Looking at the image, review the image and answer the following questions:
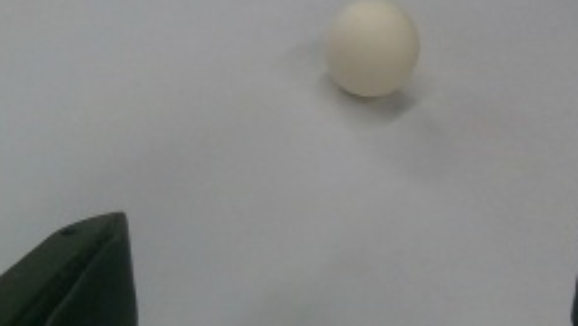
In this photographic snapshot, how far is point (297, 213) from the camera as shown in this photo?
190 mm

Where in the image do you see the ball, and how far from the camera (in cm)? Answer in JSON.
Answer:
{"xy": [374, 48], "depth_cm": 21.3}

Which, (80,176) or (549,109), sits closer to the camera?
(80,176)

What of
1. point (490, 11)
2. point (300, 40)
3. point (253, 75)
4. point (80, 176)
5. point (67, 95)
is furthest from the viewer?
point (490, 11)

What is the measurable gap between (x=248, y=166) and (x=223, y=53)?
0.231 feet

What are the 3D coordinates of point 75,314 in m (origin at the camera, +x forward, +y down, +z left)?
(0.074, 0.021, 0.030)

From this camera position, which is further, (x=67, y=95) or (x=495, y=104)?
(x=495, y=104)

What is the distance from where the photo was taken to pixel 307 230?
0.185 meters

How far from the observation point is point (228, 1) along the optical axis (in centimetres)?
27.8

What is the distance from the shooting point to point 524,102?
256 millimetres

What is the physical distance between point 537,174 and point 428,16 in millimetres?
117

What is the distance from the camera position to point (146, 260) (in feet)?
0.554

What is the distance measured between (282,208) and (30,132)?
0.318 ft

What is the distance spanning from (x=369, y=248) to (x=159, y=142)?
0.288ft

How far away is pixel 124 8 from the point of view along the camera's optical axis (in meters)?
0.261

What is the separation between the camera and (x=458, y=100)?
0.249m

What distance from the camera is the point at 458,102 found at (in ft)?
0.811

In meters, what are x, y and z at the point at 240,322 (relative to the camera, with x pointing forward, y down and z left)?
(0.158, 0.048, 0.014)
